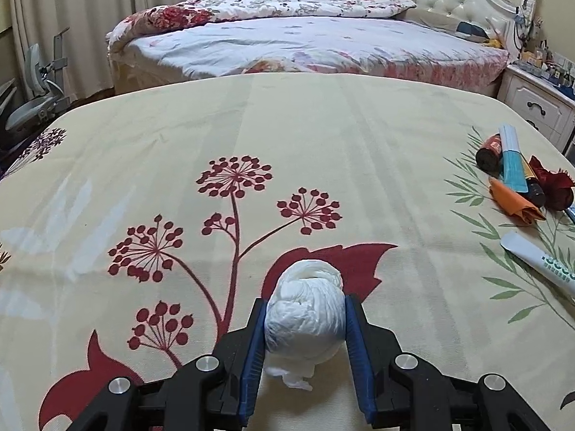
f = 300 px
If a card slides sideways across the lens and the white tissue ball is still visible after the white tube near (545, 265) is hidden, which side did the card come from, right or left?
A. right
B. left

A

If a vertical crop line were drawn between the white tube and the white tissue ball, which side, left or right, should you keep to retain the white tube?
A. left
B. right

B

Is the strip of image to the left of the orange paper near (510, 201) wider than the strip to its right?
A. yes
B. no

A

